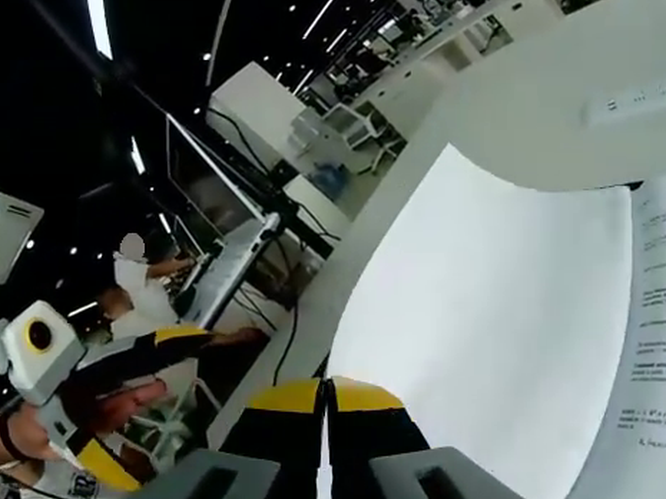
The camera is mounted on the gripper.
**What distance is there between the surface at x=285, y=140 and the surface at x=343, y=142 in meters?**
1.17

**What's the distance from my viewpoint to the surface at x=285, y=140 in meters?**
4.16

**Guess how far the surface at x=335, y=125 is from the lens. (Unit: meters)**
3.21

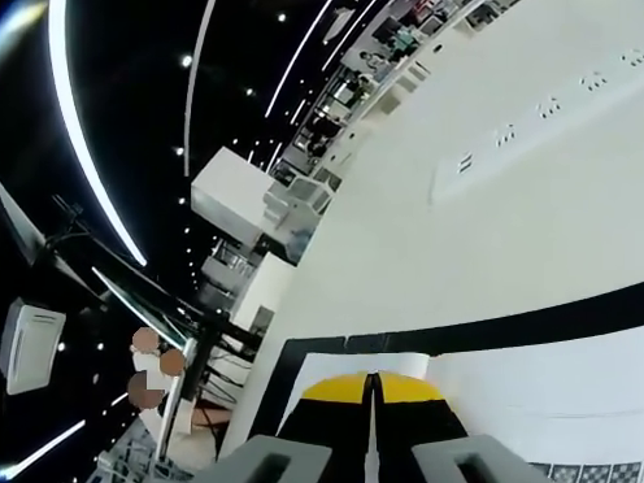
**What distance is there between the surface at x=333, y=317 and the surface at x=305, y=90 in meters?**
5.73

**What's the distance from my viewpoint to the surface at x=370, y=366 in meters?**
0.14

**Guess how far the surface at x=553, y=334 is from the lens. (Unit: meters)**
0.06

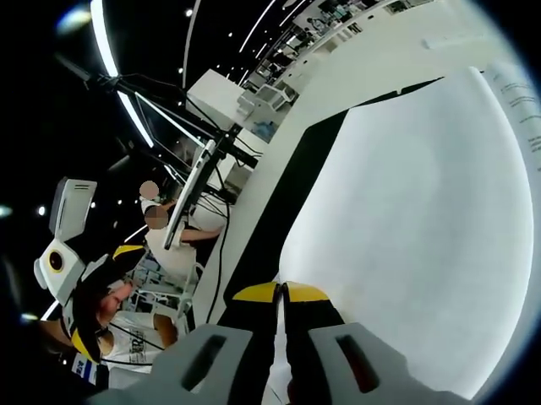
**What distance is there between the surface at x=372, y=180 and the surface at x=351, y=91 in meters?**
0.19

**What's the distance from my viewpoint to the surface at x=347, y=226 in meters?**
0.11

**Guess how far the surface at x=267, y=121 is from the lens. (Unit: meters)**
3.51

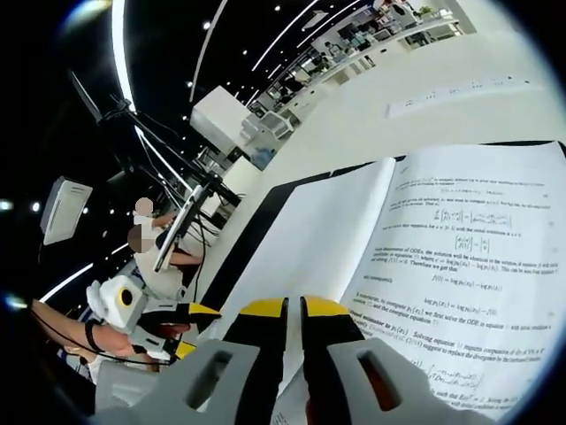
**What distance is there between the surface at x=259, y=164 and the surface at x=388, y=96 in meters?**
3.71

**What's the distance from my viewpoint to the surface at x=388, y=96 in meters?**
0.27

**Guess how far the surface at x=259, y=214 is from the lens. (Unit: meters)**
0.36

